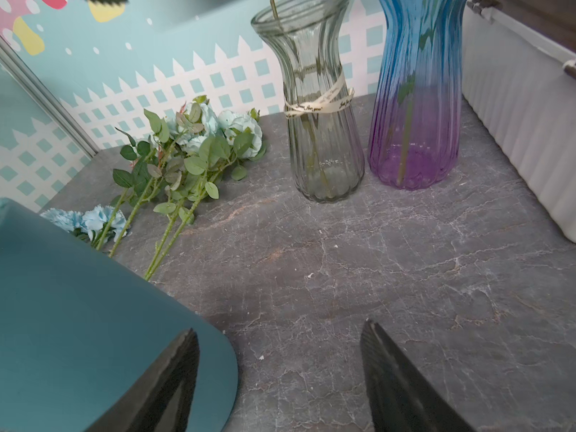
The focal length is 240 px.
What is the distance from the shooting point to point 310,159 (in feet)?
1.015

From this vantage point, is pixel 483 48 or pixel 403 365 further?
pixel 483 48

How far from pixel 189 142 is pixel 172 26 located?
280mm

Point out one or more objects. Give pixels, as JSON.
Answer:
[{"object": "tall blue-to-purple glass vase", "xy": [417, 94]}]

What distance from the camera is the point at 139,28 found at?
0.528 metres

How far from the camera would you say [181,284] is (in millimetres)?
330

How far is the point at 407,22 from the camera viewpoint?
21.9 centimetres

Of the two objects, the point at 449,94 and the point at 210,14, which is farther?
the point at 210,14

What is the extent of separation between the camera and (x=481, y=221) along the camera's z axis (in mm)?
281

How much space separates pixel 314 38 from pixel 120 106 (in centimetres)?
70.2

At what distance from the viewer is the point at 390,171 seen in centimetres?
32.6

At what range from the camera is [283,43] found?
219mm

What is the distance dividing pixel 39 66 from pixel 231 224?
74.9 cm

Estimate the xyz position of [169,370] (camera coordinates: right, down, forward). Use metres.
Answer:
(-0.036, 0.044, 0.072)

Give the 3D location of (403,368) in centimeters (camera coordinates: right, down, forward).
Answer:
(3.3, 4.1, 7.3)

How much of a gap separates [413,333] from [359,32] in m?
0.515

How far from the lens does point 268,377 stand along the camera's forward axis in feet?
0.768
